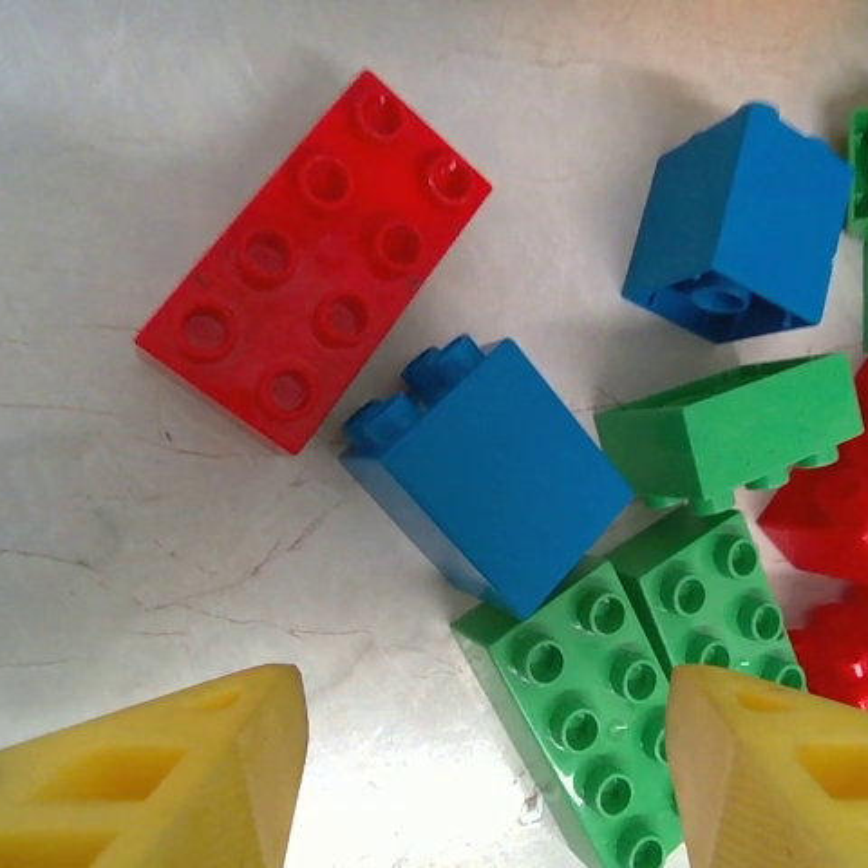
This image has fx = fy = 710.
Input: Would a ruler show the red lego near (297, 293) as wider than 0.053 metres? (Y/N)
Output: N
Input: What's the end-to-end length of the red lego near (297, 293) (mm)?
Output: about 62 millimetres
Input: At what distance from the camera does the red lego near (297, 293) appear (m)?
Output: about 0.120 metres
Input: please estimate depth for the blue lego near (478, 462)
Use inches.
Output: about 4.7 inches
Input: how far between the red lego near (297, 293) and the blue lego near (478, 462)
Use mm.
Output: about 42 millimetres
